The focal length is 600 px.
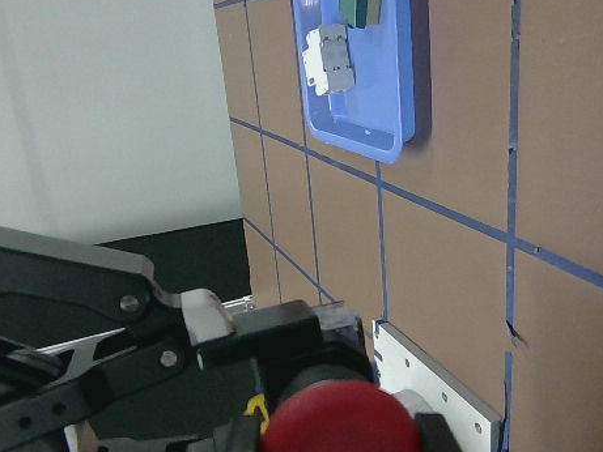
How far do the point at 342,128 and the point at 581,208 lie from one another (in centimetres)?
38.8

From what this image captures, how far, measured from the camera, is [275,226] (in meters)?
1.19

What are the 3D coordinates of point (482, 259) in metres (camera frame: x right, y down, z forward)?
(0.169, 0.031, 0.566)

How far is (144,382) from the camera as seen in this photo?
0.542ft

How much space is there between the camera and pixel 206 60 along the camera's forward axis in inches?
66.78

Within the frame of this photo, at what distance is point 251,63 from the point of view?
1.12 meters

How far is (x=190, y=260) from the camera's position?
177.1 centimetres

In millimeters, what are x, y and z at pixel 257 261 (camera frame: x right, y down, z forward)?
(-101, 82, 1376)

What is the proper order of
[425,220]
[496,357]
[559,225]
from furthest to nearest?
[425,220] > [496,357] > [559,225]

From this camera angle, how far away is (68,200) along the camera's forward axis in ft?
5.64

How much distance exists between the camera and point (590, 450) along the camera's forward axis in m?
0.48

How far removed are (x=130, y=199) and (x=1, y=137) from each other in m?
0.37

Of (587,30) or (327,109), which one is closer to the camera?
(587,30)

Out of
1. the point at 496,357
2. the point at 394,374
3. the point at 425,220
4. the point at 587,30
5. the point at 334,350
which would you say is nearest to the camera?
the point at 334,350

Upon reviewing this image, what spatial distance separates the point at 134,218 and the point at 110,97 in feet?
1.17

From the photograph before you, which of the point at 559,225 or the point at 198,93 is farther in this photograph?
the point at 198,93

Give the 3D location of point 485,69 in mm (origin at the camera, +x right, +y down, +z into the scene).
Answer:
(154, -130, 505)

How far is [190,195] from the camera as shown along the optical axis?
180.3cm

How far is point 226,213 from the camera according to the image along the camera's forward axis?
1.84m

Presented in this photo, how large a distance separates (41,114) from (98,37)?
260mm

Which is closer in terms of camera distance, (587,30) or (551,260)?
(587,30)

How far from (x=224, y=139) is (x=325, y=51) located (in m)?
1.07

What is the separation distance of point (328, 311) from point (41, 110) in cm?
164.0
